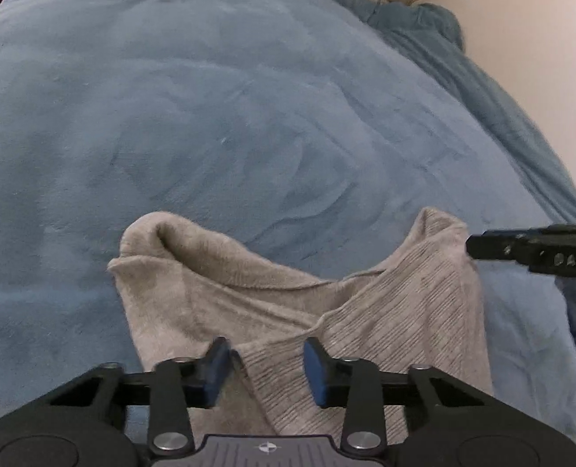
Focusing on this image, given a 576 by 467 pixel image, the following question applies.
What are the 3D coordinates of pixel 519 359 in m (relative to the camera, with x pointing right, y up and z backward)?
(0.211, -0.105, -0.223)

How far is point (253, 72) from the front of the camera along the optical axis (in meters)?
0.337

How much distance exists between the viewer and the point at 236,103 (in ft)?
0.957

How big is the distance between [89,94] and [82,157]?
0.089m

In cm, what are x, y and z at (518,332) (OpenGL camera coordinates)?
(21.6, -8.4, -23.8)

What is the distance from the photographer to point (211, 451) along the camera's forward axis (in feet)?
0.170

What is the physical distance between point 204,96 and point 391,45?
1018 mm

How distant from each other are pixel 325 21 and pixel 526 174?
2.146ft

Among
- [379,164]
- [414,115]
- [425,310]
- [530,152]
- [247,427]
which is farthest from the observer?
[530,152]

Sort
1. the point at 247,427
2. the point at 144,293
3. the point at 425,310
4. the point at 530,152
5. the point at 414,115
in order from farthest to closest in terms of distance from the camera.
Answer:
the point at 530,152 → the point at 414,115 → the point at 425,310 → the point at 144,293 → the point at 247,427

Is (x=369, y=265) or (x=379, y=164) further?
(x=379, y=164)

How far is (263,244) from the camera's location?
0.215m

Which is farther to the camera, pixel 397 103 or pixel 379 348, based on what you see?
pixel 397 103

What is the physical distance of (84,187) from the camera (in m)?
0.193

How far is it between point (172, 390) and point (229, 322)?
0.097 m

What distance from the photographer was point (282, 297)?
19.3 cm

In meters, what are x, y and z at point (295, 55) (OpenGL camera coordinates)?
(0.012, 0.238, -0.389)

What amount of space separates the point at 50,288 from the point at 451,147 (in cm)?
42.5

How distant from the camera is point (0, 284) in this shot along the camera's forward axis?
0.435 feet

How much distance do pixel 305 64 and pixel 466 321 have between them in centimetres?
34.5

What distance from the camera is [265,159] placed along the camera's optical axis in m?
0.258

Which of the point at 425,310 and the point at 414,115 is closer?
the point at 425,310

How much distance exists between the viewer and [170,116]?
0.256 meters
